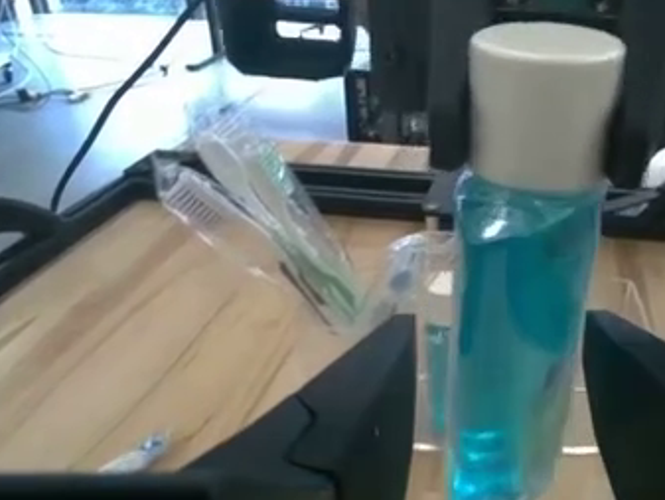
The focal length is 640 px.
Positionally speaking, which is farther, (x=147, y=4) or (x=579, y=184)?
(x=147, y=4)

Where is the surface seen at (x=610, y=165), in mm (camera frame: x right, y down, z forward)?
(46, -14, 100)

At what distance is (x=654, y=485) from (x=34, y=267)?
1.860 ft

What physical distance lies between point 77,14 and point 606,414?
5.678 metres

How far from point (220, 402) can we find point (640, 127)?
0.354 metres

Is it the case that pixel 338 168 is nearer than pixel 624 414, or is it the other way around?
pixel 624 414

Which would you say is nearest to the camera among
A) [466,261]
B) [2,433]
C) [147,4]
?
[466,261]

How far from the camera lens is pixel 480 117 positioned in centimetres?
10.2

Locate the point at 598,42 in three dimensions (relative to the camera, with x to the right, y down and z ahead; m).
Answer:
(0.043, -0.034, 0.097)

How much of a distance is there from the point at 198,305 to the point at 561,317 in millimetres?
420

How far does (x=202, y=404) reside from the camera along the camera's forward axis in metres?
0.410

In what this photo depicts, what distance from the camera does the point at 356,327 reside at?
1.093ft

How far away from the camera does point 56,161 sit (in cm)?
316.4

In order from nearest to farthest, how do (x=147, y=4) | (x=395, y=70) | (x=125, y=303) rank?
1. (x=395, y=70)
2. (x=125, y=303)
3. (x=147, y=4)

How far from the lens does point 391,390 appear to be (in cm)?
7.9

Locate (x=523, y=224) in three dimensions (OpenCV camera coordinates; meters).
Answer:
(0.031, -0.004, 0.102)

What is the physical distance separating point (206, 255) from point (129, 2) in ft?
16.452

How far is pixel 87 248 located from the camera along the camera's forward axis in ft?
1.964

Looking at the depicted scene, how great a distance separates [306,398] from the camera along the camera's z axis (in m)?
0.075

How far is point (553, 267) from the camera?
10.3cm

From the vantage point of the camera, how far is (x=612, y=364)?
0.086 metres

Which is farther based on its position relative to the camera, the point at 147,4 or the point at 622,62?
the point at 147,4

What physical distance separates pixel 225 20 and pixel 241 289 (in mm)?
349
